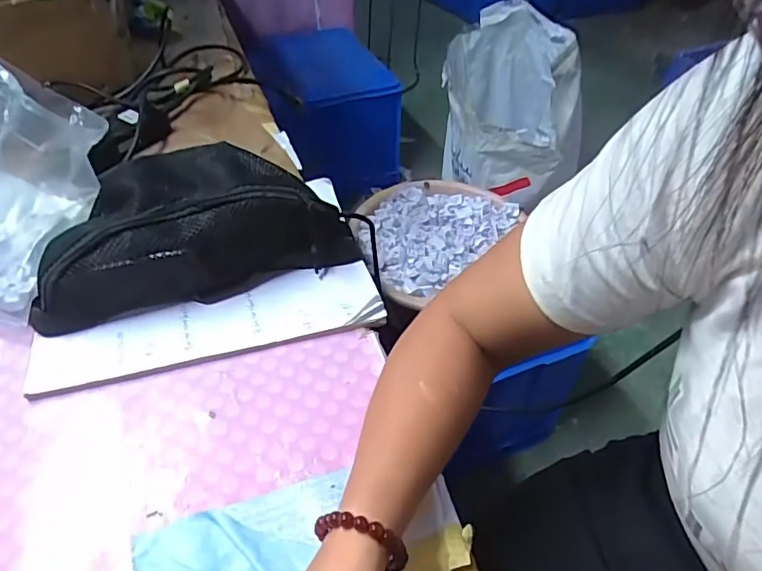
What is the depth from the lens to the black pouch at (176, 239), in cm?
49.9
